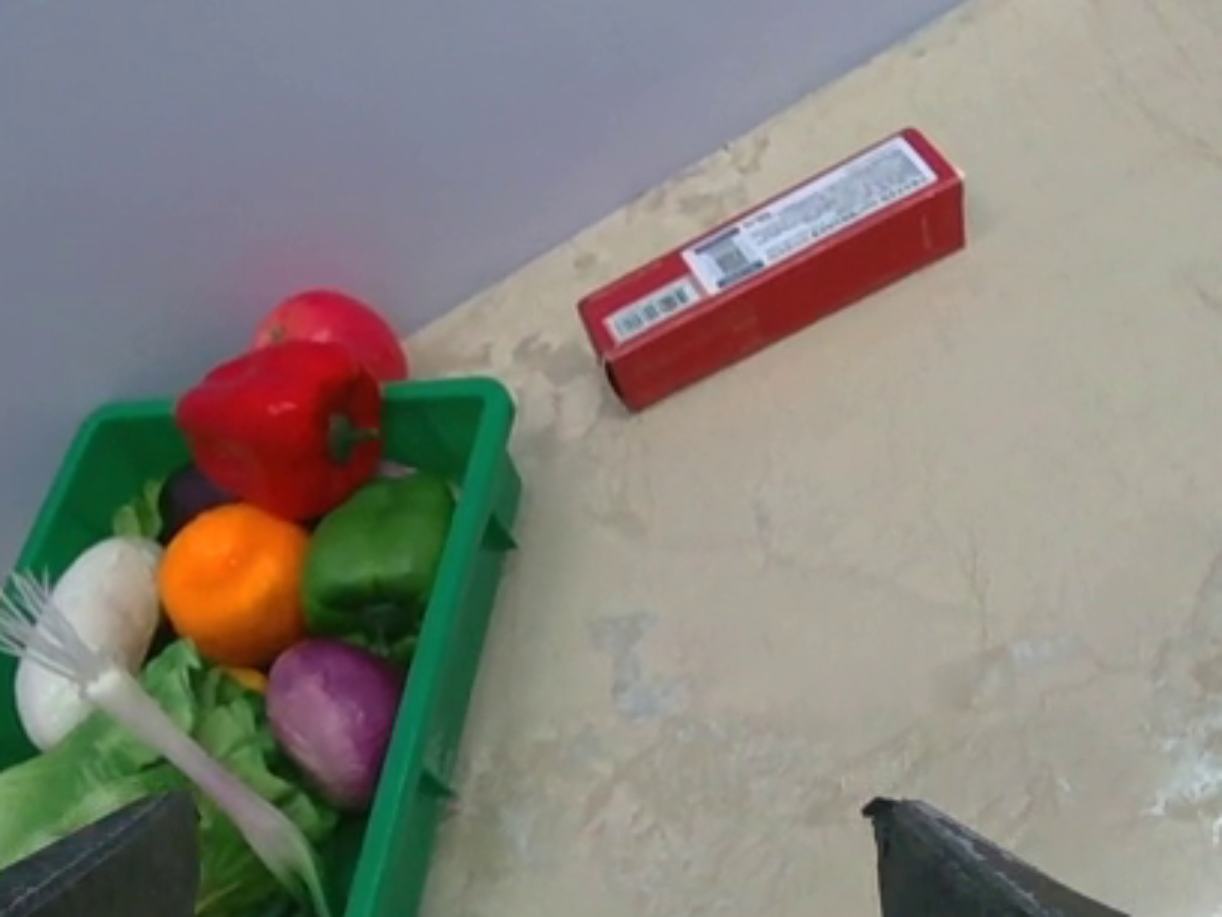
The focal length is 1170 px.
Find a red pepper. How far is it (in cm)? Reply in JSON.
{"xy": [283, 424], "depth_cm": 49.7}
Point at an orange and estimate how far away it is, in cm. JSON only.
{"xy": [235, 561], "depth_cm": 52.8}
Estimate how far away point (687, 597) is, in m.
0.522
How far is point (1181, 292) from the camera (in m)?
0.524
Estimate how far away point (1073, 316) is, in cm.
53.5
